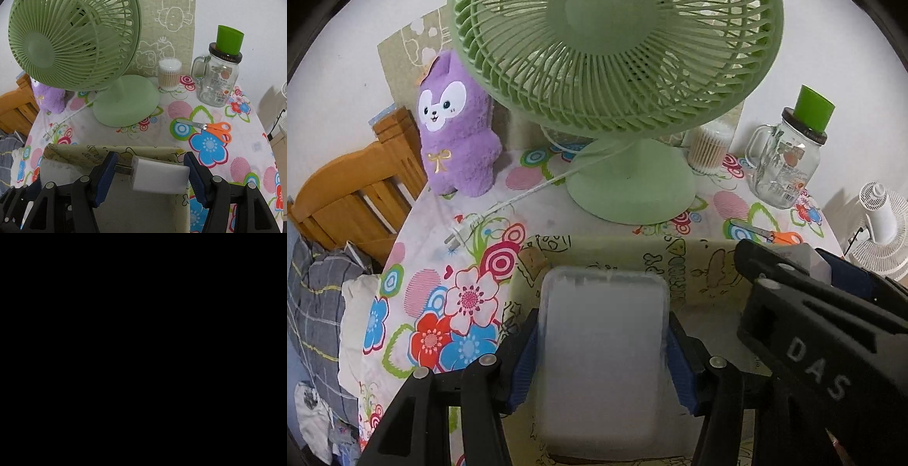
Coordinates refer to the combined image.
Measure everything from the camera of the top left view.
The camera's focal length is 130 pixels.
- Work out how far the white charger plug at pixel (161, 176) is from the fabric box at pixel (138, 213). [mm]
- Straight line: 130 mm.
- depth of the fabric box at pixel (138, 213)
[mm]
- 157 mm or so.
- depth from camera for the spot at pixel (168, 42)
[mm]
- It's roughly 294 mm from the lens.
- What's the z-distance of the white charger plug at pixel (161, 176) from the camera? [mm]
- Somewhere near 87 mm.
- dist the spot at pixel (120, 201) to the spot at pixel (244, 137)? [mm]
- 283 mm or so.
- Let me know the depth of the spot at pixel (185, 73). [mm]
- Maybe 359 mm.
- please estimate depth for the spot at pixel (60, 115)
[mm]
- 329 mm or so.
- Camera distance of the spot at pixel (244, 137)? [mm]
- About 214 mm from the camera.
